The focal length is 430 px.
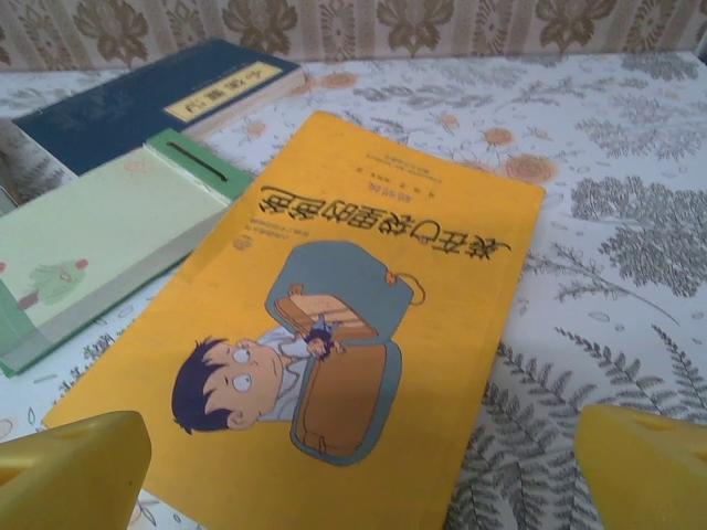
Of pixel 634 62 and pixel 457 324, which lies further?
pixel 634 62

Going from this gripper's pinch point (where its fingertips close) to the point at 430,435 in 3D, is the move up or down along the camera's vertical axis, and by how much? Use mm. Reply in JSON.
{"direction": "down", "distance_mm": 25}

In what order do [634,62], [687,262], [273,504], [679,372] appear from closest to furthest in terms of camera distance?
[273,504] < [679,372] < [687,262] < [634,62]

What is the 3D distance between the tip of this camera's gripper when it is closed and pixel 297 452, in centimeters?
6.7

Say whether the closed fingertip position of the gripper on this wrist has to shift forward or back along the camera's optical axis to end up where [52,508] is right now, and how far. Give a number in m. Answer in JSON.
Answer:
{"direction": "back", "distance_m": 0.027}

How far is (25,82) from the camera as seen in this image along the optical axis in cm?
37.5

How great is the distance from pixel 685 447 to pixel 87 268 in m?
0.23

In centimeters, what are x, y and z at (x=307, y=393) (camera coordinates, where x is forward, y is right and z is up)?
(16.3, -1.9, -4.9)

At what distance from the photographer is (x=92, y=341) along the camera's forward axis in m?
0.20

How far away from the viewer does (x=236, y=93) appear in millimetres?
322

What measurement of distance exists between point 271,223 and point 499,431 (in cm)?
14.0

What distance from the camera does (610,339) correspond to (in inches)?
7.44

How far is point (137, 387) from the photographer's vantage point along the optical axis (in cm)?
16.6

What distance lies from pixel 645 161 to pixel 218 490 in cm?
29.6

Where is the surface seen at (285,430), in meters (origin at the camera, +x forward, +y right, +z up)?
(0.154, -0.026, -0.059)

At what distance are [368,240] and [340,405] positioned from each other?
0.08 metres

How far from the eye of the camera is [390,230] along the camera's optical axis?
217 mm

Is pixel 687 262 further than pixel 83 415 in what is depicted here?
Yes

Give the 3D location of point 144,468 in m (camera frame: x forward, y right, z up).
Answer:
(0.093, -0.047, -0.045)

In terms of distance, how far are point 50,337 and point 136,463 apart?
133mm

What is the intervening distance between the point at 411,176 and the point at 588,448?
0.18m

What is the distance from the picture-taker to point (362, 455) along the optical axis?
14.9 centimetres

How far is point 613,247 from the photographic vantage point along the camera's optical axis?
0.735ft

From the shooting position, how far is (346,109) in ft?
1.05

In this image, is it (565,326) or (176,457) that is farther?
(565,326)

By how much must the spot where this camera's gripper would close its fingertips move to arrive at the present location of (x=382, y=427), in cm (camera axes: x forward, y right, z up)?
(6.1, 0.8, -2.3)

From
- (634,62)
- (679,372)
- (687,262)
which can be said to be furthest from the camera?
(634,62)
